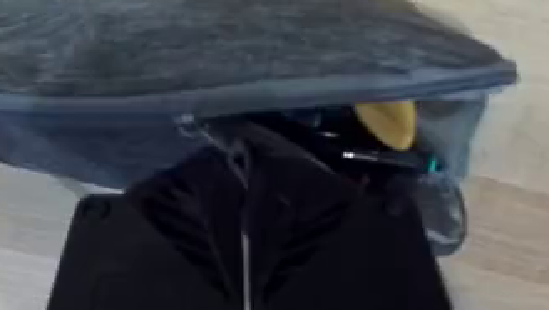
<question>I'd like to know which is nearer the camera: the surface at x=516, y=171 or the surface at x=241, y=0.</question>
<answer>surface at x=241, y=0</answer>
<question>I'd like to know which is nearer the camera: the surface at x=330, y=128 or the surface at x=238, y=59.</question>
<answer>surface at x=238, y=59</answer>
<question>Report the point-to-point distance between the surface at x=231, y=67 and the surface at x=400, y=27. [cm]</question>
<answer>6.1</answer>
